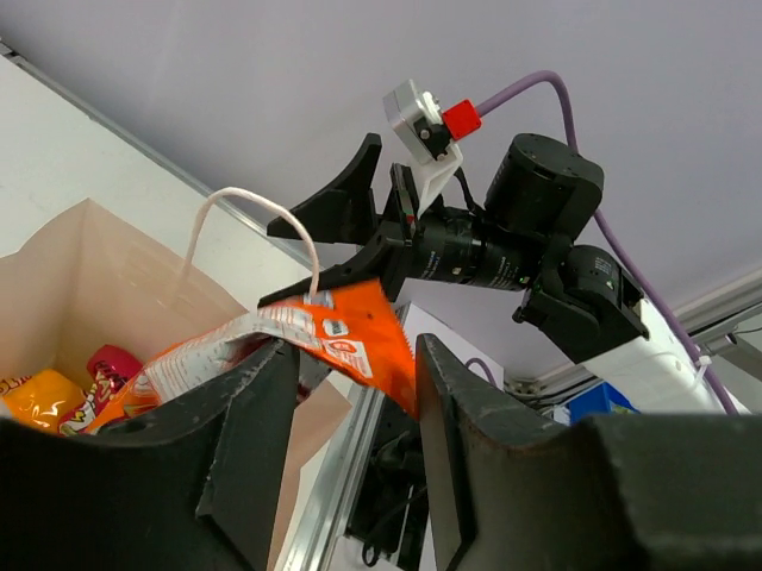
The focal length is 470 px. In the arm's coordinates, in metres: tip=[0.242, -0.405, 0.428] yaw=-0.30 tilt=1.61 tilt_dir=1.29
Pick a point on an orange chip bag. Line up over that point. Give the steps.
Orange chip bag: at (376, 362)
Where the gripper would land: (112, 567)
Error right in the picture ≈ 0.011 m
Error up in the picture ≈ -0.001 m
Picture right, in the arm's axes = (cos(yaw), sin(yaw)) = (cos(-0.30), sin(-0.30)) = (0.955, -0.296)
Picture up, in the arm's axes = (-sin(yaw), cos(yaw)) = (0.296, 0.955)
Move = error right × picture right + error up × picture up = 0.011 × (0.955, -0.296) + (-0.001) × (0.296, 0.955) = (0.010, -0.004) m
Goal = tip + move = (0.242, -0.405) + (0.010, -0.004) = (0.252, -0.409) m
Length of the move = √(0.010² + (-0.004)²) = 0.011 m
Already lined up (within 0.02 m)? 0.011 < 0.02, so yes
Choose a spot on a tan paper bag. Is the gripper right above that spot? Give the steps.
Tan paper bag: at (86, 286)
Where the gripper would land: (112, 567)
Error right in the picture ≈ -0.100 m
Error up in the picture ≈ 0.130 m
Picture right, in the arm's axes = (cos(yaw), sin(yaw)) = (cos(-0.30), sin(-0.30)) = (0.955, -0.296)
Picture up, in the arm's axes = (-sin(yaw), cos(yaw)) = (0.296, 0.955)
Move = error right × picture right + error up × picture up = -0.100 × (0.955, -0.296) + 0.130 × (0.296, 0.955) = (-0.057, 0.154) m
Goal = tip + move = (0.242, -0.405) + (-0.057, 0.154) = (0.185, -0.251) m
Length of the move = √((-0.057)² + 0.154²) = 0.164 m
Lined up (within 0.02 m)? 0.164 ≥ 0.02, so no
